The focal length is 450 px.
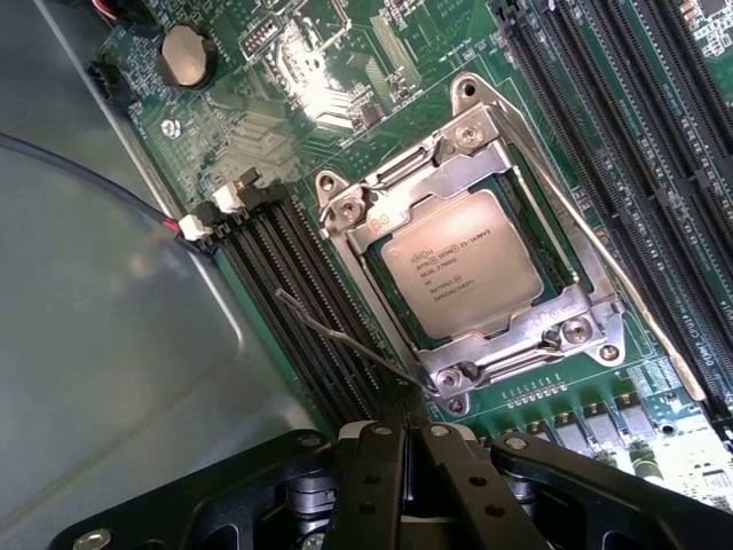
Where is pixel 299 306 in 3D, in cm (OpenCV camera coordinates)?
(-2.6, 1.0, 17.9)

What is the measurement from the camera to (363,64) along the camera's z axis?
147 millimetres

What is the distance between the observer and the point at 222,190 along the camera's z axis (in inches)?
6.23

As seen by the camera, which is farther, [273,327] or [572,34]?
[273,327]

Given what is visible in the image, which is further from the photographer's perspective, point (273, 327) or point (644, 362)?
point (273, 327)

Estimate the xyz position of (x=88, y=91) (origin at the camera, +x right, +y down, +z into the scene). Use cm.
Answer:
(-11.0, -7.5, 17.8)

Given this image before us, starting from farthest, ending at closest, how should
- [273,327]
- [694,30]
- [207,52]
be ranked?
[273,327]
[207,52]
[694,30]

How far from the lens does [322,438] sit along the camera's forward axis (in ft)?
0.357

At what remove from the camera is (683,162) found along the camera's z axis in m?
0.123

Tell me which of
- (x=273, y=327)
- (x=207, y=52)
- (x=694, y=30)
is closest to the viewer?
(x=694, y=30)

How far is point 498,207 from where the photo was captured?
0.138 m

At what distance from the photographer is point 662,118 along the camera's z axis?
0.122 m

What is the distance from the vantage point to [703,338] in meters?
0.133

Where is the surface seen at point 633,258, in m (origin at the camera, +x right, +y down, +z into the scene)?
(0.080, -0.007, 0.133)

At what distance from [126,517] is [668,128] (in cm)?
15.6

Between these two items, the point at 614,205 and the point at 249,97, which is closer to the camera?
the point at 614,205

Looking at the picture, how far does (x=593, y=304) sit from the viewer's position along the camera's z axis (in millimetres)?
141

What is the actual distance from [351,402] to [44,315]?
0.111 meters

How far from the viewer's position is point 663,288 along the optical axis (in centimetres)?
13.2

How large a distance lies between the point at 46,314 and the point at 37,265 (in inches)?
0.63

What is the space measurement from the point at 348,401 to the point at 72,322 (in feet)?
0.336

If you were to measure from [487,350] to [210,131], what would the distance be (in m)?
0.132

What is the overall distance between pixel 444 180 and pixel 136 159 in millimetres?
127
